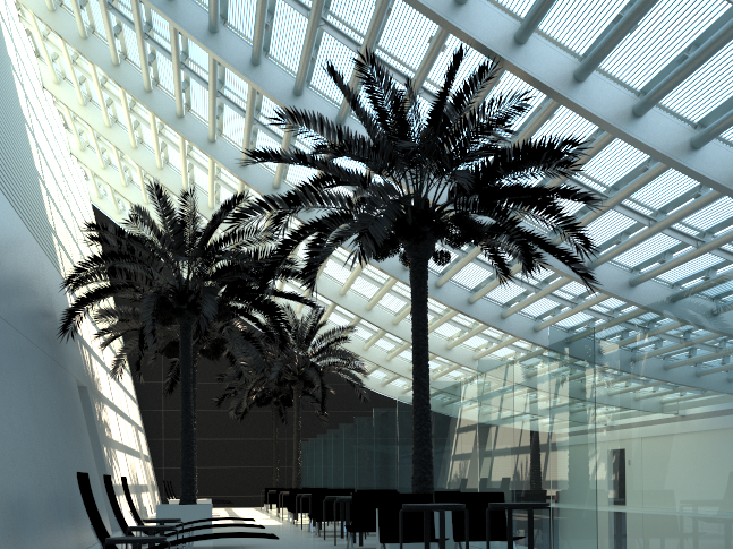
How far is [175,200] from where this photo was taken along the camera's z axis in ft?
114

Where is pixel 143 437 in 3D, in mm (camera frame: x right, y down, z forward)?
(-9035, 6578, 39869)

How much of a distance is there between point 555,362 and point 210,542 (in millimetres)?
8756

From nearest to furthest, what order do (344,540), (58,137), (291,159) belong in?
1. (291,159)
2. (344,540)
3. (58,137)

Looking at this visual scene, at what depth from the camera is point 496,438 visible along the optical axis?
42.6 ft

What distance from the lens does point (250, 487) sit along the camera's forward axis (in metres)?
42.4

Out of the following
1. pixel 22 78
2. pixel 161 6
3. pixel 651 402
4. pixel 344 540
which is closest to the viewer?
pixel 651 402

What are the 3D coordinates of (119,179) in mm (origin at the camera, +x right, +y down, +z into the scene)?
(-8947, -3318, 37589)

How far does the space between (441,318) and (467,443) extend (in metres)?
13.7

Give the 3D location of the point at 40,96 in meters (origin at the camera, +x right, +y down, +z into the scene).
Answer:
(-9.14, -4.84, 29.59)

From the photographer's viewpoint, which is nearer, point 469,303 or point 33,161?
point 33,161

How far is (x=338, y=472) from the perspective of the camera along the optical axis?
96.4ft

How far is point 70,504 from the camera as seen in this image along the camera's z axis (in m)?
15.0

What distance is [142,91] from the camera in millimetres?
25781

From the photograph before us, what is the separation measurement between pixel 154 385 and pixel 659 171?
3116 cm

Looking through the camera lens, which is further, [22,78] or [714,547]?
[22,78]

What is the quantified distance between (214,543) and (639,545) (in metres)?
9.23

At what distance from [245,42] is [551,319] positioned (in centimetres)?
1003

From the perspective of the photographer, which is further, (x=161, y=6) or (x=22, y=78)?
(x=22, y=78)

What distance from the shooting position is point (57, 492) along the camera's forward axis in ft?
45.8

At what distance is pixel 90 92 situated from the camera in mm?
31420

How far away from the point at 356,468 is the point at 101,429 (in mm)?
6065

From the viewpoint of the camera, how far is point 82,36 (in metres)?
25.7
